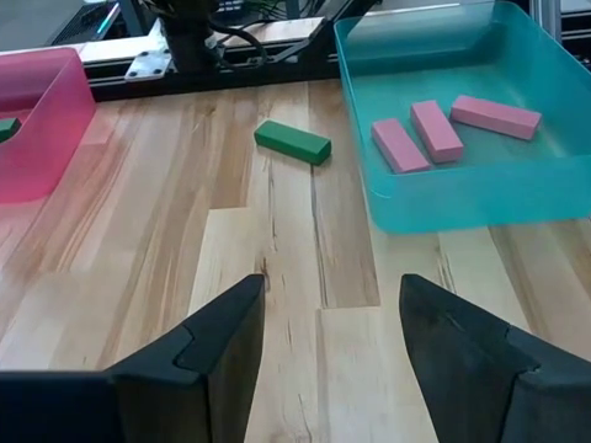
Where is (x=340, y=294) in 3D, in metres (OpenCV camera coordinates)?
(0.031, 0.051, 0.277)

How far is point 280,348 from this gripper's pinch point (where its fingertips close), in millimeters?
159

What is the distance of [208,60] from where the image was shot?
0.48m

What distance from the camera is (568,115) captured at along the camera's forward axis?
0.34m

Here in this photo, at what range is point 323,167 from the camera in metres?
0.37

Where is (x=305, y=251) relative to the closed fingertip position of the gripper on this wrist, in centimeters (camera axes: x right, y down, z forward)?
(-0.3, 0.3, 19.7)

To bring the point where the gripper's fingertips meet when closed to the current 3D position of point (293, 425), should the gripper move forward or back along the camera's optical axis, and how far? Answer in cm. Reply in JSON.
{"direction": "forward", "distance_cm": 11.3}

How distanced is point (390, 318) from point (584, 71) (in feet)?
0.85

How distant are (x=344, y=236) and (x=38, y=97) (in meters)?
0.43

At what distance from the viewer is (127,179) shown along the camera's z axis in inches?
15.42

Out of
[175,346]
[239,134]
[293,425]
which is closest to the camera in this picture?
[175,346]

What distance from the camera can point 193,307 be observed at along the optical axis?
282 mm

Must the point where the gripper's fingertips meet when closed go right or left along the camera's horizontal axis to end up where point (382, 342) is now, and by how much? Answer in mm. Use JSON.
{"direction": "right", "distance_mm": 43}

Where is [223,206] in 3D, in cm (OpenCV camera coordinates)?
(-6.3, -1.3, 35.1)

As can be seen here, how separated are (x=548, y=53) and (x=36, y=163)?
0.48 m

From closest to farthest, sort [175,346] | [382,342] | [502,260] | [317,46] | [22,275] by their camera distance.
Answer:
[175,346], [382,342], [502,260], [22,275], [317,46]

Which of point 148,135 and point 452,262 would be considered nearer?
point 452,262

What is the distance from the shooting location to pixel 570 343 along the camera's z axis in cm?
23.6

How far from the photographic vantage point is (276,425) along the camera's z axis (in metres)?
0.22

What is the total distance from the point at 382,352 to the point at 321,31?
36.2 centimetres

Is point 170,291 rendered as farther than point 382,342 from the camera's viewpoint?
Yes

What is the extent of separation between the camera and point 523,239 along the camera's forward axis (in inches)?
11.51

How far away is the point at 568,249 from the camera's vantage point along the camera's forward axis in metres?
0.28

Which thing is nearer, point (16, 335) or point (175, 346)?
point (175, 346)

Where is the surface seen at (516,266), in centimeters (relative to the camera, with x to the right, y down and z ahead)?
(15.6, 3.2, 27.7)

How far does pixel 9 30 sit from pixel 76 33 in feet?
7.16
